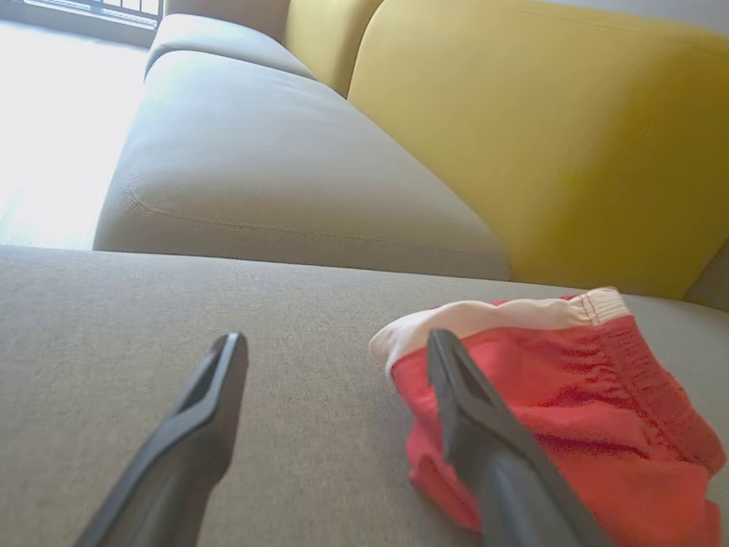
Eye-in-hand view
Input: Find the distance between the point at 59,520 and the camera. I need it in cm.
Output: 16.3cm.
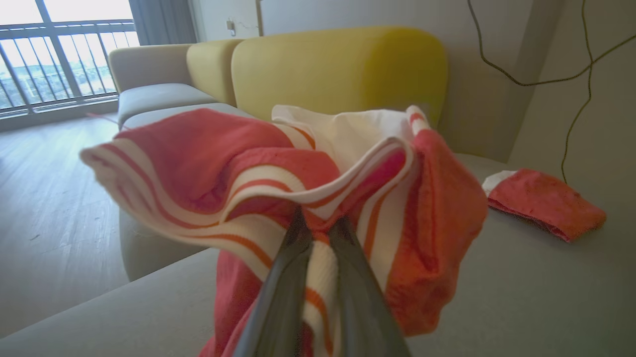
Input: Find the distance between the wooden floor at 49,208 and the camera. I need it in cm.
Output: 114.1cm.
